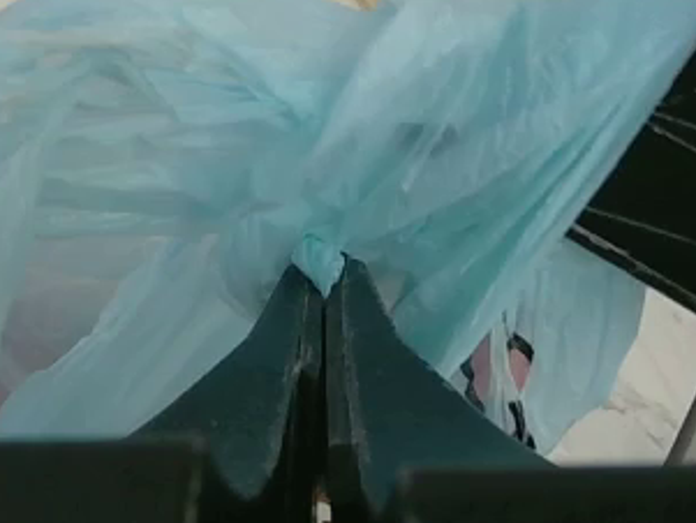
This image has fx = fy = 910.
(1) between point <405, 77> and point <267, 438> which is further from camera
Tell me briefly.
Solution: Seen from the camera, of point <405, 77> and point <267, 438> the further one is point <405, 77>.
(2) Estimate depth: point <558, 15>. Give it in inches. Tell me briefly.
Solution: Measured from the camera, point <558, 15> is 5.0 in away.
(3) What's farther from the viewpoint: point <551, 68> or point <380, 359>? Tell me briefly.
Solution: Of point <551, 68> and point <380, 359>, the one farther from the camera is point <551, 68>.
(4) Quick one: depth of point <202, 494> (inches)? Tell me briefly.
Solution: Point <202, 494> sits 1.5 in from the camera.
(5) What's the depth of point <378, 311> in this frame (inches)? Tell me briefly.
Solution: In this image, the depth of point <378, 311> is roughly 4.9 in.
